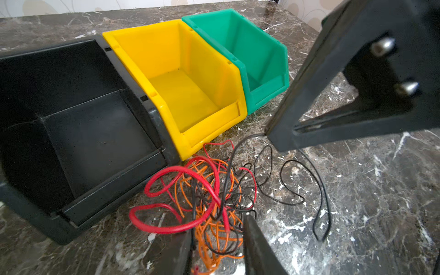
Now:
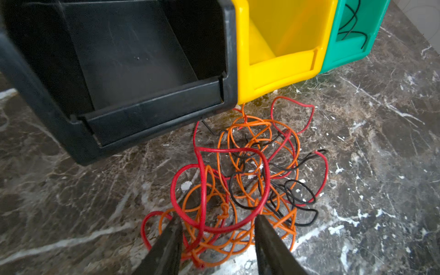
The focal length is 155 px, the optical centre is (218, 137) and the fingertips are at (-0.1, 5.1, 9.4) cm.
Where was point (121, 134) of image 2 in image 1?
[93, 212]
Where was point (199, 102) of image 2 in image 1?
[149, 170]
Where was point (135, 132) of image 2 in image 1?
[104, 206]
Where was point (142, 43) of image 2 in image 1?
[107, 129]
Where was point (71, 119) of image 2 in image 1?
[51, 216]
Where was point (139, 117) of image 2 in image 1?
[105, 195]
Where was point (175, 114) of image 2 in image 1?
[133, 184]
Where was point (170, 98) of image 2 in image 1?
[125, 175]
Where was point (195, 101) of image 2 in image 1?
[146, 170]
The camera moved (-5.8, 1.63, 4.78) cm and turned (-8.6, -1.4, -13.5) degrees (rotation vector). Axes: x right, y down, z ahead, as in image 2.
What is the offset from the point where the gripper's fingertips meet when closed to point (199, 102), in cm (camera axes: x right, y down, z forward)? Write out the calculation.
Same point in image 1: (149, 170)
Lens distortion: small
Corrected for the turn = (149, 170) rotated by (8.6, 1.4, 13.5) degrees = (151, 130)
Disparity in x = 151 - 199 = -48 px
Pixels from centre = 151 - 218 = -67 px
Depth = (focal length · move right - pixels from centre · move ahead) / disparity = (155 · (-5.8) - (-67) · 4.78) / (-48) = (-899 - (-320.26)) / (-48) = -578.74 / (-48) = 12.1 cm
Right of the camera = (x - centre x) · depth / focal length = (199 - 218) · 12.1 / 155 = -1.5 cm
Down from the camera = (y - centre y) · depth / focal length = (102 - 137) · 12.1 / 155 = -2.7 cm
From the fingertips = (right, down, depth) - fingertips = (-1.5, -2.7, 12.1) - (-0.1, 5.1, 9.4) = (-1.4, -7.8, 2.7) cm
If I closed now, would that point be between the fingertips? no
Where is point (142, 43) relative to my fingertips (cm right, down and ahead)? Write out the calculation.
Same point in image 1: (107, 129)
Lens distortion: small, but non-square pixels can throw off triangulation
Depth ≈ 16.4 cm
Right of the camera ≈ -8.0 cm
Down from the camera ≈ -9.3 cm
From the fingertips = (right, down, depth) - fingertips = (-8.0, -9.3, 16.4) - (-0.1, 5.1, 9.4) = (-7.9, -14.4, 7.0) cm
If I closed now, would that point be between the fingertips? no
